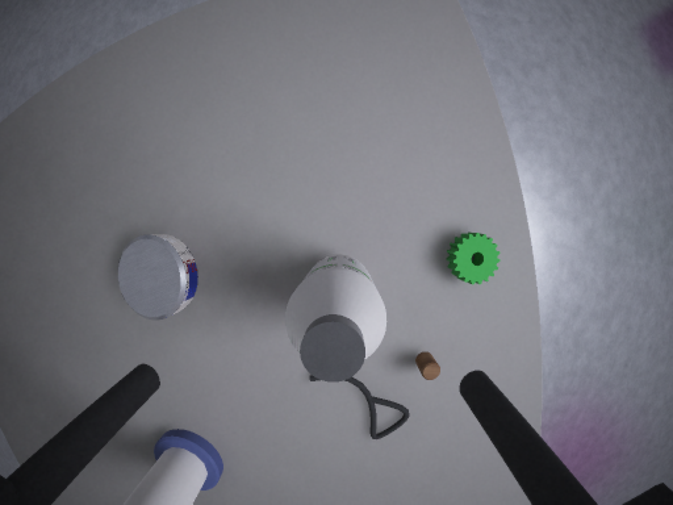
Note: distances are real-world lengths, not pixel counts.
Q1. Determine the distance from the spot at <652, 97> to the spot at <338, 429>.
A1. approx. 2001 millimetres

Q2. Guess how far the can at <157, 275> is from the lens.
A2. approx. 287 millimetres

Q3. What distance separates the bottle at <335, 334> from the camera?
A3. approx. 147 millimetres

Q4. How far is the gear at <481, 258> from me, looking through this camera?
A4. approx. 295 millimetres

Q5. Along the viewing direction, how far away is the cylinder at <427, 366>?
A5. approx. 290 millimetres

